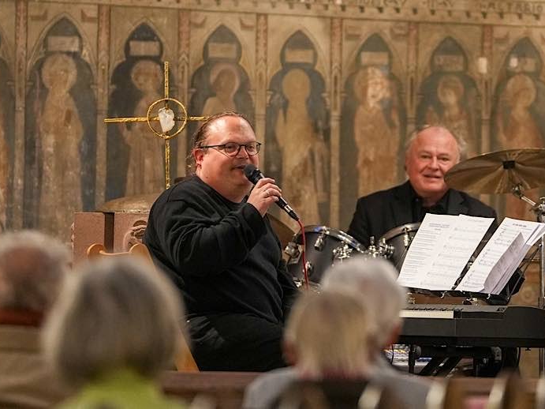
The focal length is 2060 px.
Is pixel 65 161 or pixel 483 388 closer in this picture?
pixel 483 388

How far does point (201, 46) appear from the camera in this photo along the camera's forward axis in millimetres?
18060

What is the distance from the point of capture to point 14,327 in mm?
4520

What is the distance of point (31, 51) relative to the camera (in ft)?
58.1

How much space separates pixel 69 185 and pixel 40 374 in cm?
1318

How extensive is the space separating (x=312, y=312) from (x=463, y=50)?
14887 millimetres

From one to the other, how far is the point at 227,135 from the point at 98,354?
6431 millimetres

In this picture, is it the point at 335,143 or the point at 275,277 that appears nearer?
the point at 275,277

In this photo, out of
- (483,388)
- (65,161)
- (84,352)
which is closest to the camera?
(84,352)

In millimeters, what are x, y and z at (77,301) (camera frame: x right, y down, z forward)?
(-339, 168, 3588)

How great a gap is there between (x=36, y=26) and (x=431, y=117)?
3570mm

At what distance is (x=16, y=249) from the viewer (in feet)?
14.6

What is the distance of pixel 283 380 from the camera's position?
438 centimetres

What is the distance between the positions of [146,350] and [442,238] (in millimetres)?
7476

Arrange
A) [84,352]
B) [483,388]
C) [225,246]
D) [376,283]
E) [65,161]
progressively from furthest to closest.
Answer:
1. [65,161]
2. [225,246]
3. [483,388]
4. [376,283]
5. [84,352]

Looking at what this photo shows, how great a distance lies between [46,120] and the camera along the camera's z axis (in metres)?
17.6

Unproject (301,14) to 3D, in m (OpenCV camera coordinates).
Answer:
(0.26, -1.68, 18.27)

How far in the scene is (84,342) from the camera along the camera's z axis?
3.56m

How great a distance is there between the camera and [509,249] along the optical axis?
35.0 ft

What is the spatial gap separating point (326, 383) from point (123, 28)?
562 inches

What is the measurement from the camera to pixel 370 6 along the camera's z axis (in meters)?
18.4

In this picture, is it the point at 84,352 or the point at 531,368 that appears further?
the point at 531,368

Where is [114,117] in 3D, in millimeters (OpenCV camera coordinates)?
(-1355, -749, 17693)
